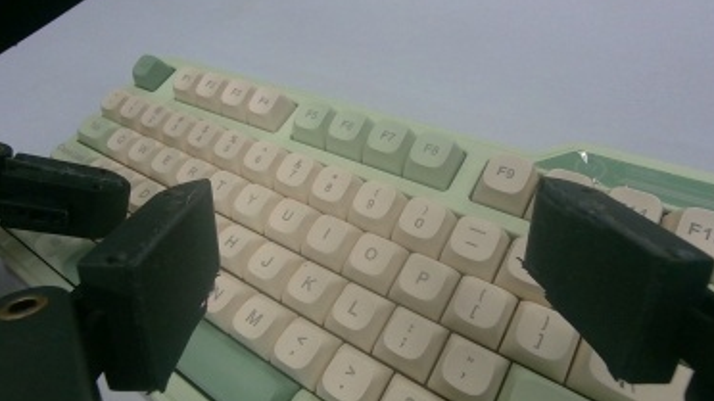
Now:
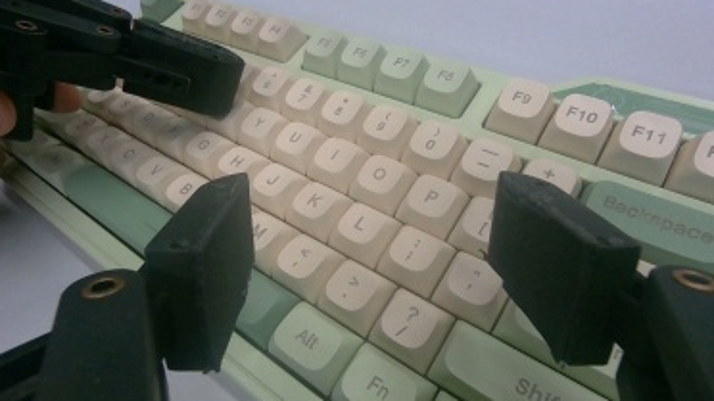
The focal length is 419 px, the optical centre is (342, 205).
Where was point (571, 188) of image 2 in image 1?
hidden
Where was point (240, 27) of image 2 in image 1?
[230, 98]
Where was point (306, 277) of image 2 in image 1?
[303, 367]
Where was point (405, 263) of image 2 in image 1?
[400, 351]
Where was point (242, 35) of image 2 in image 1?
[232, 106]
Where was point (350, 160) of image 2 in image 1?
[342, 239]
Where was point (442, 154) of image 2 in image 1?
[431, 233]
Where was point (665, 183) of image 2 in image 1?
hidden
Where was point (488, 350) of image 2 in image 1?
out of view
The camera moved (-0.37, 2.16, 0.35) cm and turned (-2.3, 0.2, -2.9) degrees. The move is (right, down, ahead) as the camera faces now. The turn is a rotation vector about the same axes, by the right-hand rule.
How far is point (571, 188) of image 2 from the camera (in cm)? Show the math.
Same point in image 1: hidden, so can't triangulate
Estimated depth ≈ 11.9 cm
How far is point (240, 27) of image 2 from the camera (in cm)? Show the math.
Same point in image 1: (230, 98)
Lens distortion: small
With the camera's turn undone = (230, 98) rotated by (2.3, -0.2, 2.9) degrees = (233, 74)
Disparity in y = 74 - 27 = 47 px
Pixels from centre = 74 - 205 = -131 px
Depth = (focal length * move down - pixels from centre * move ahead) / disparity = (419 * 2.16 - (-131) * 0.35) / 47 = (905.04 - (-45.85)) / 47 = 950.89 / 47 = 20.2 cm
